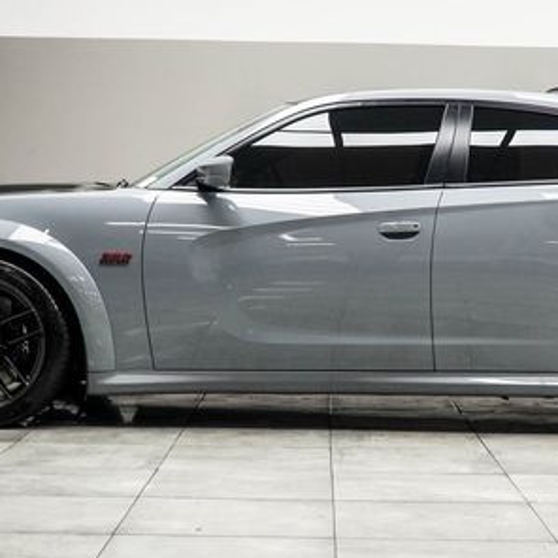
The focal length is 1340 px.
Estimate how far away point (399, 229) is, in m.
5.467
